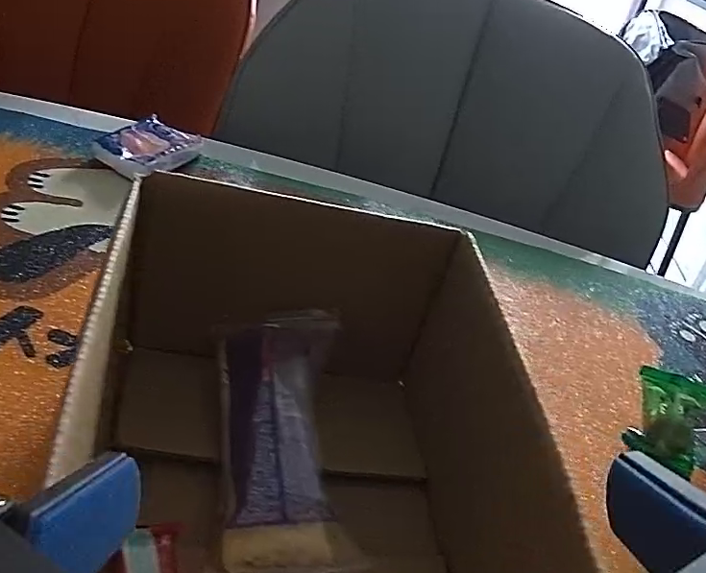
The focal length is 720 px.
Please report the distance between the lens and the surface at (283, 74). Report lengths in centimetres.
=> 67
What's the depth of the surface at (39, 185) in this frame, in centimetres?
=> 44
Which one is deeper in the image, the surface at (381, 471) or the surface at (668, 312)?
=> surface at (668, 312)
Next, the distance between the surface at (13, 286) and the surface at (381, 471). Report lengths in centimetres.
=> 22
What's the spatial distance between the surface at (103, 379) and the surface at (668, 312), in centimetres?
=> 47
